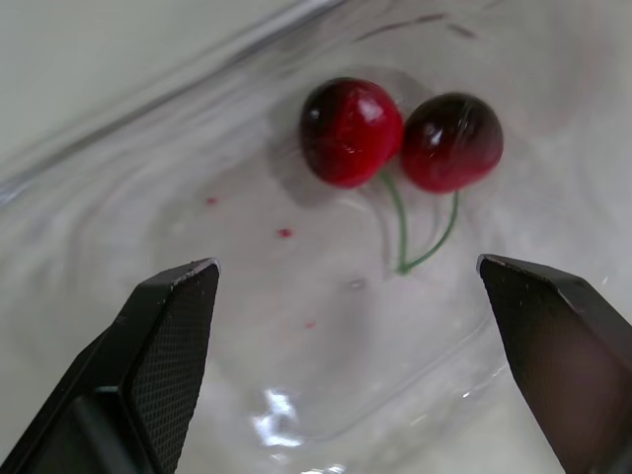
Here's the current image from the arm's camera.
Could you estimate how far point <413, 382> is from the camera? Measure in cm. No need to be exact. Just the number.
15

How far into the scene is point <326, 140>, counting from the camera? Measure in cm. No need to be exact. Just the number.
11

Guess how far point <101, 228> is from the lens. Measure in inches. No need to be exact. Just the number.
4

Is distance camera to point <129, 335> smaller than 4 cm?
Nope

